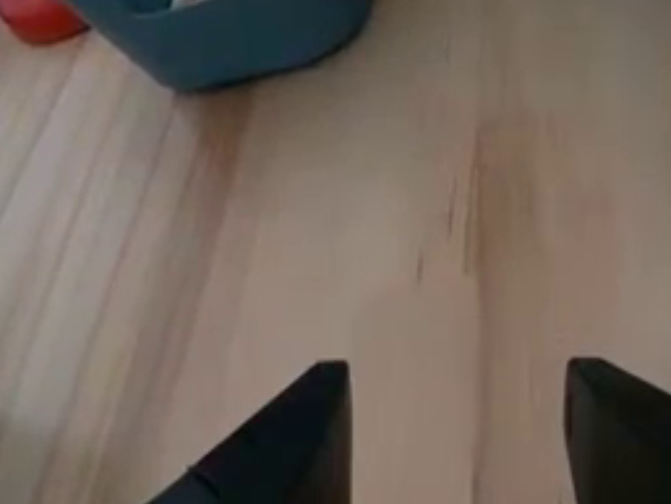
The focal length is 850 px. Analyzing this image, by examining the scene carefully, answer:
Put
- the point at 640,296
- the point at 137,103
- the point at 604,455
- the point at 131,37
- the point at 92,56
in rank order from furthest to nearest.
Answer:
the point at 92,56
the point at 137,103
the point at 131,37
the point at 640,296
the point at 604,455

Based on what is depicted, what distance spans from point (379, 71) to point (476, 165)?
83mm

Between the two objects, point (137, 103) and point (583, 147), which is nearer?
point (583, 147)

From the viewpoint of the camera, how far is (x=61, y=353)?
1.150 ft

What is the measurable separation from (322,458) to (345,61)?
320 mm

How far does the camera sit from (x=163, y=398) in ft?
1.010

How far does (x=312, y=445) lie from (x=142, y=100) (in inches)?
15.44

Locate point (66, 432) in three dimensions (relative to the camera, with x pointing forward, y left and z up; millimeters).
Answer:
(321, 100, -67)

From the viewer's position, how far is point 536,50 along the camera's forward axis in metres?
0.328

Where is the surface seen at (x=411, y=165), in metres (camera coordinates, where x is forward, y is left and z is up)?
(0.321, -0.029, 0.033)

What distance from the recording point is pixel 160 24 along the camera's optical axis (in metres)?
0.373

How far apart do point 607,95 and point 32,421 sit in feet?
0.818

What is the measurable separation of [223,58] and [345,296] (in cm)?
14.9

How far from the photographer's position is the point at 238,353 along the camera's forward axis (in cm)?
30.4

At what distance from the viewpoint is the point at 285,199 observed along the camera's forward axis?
0.343 metres

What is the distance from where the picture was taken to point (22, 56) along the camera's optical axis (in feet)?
1.802

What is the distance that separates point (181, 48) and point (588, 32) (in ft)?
0.586

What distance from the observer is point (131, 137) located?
1.405ft

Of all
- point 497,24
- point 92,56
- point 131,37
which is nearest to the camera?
point 497,24

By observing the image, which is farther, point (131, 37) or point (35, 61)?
point (35, 61)

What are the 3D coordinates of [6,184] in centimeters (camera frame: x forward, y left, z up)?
(45.8, 17.5, 3.6)

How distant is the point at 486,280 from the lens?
0.272 metres

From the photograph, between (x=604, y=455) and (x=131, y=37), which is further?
(x=131, y=37)
